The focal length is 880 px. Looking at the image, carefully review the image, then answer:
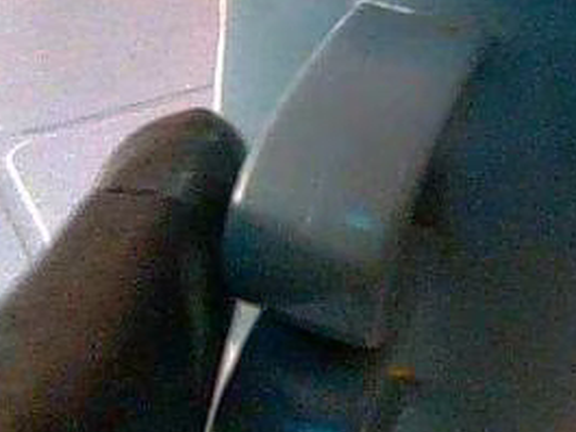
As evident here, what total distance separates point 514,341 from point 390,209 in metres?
0.040

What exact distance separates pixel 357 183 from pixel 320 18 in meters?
0.028

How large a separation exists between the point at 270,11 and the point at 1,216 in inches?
4.05

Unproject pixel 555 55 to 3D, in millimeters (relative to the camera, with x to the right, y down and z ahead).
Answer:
(26, -16, 83)

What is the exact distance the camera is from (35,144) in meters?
0.207

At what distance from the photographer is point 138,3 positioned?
0.901 ft

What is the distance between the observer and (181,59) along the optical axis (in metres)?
0.247

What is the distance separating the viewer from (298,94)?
0.082 metres

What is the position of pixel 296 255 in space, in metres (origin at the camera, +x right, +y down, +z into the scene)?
(0.001, 0.003, 0.073)

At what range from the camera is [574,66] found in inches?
3.30

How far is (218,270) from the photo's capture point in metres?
0.082

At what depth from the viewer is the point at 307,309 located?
0.246ft

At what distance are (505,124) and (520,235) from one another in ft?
0.047

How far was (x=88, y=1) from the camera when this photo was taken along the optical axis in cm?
27.3

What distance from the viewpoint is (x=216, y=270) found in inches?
3.22

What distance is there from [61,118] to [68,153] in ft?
0.049

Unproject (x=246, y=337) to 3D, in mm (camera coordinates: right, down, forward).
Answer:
(-4, 11, 83)
